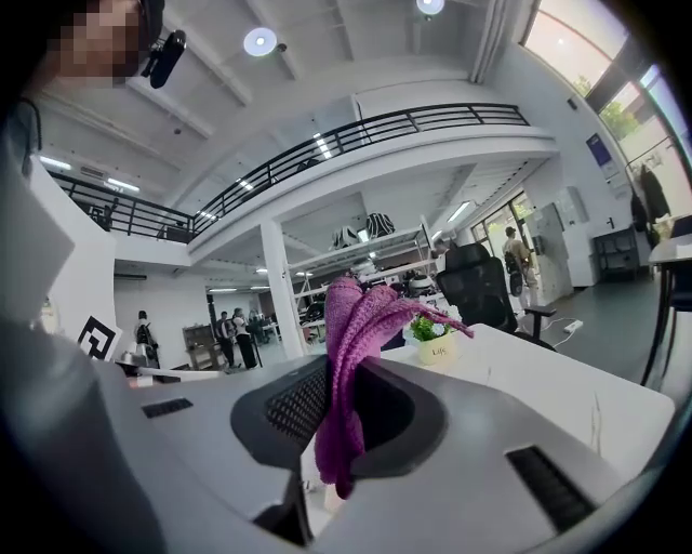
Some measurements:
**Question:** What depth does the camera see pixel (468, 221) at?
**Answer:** 4.27 m

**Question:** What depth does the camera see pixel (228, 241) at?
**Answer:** 2.51 m

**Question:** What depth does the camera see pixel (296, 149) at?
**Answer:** 2.38 m

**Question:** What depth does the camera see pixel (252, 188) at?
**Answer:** 2.68 m

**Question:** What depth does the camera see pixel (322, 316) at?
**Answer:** 2.18 m

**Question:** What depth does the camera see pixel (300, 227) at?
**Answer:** 3.39 m

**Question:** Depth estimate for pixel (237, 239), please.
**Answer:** 2.54 m

